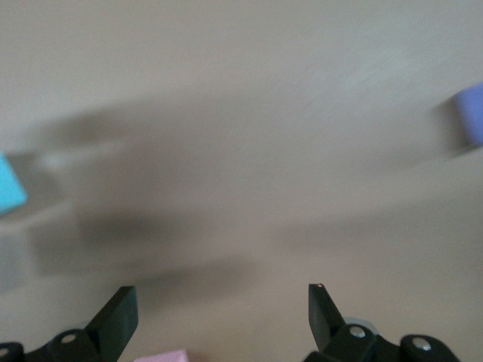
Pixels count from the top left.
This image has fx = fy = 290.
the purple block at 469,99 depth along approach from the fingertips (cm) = 15.3
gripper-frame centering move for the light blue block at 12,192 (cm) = 21.7 to the left, 3.5 up
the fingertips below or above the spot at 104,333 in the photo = above
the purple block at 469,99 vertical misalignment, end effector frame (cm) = 12.9 up
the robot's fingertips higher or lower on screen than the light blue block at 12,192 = lower
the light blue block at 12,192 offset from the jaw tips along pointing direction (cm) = 13.0
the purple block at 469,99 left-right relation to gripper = right
